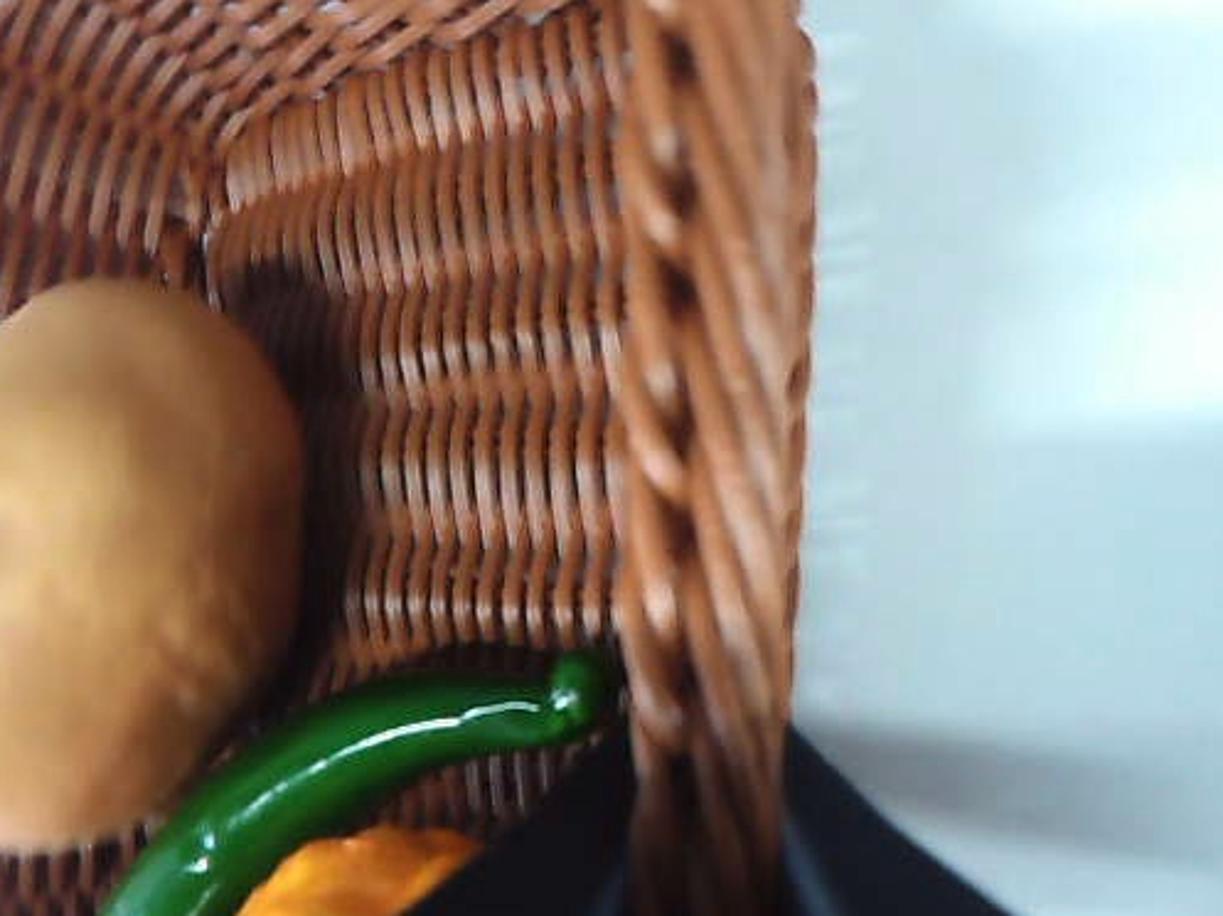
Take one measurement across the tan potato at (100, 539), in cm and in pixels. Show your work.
True size ≈ 8.8 cm
Endpoints: (100, 279), (100, 840)
Size in pixels = 840 - 279 = 561 px
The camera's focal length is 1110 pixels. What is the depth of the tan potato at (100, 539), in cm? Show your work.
Distance from the camera = focal length * true size / size in pixels = 1110 * 8.8 / 561 = 17.4 cm
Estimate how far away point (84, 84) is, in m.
0.204
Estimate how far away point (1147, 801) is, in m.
0.157
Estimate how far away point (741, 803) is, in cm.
9.9
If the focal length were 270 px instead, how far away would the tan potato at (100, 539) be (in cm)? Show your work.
Distance from the camera = focal length * true size / size in pixels = 270 * 8.8 / 561 = 4.2 cm
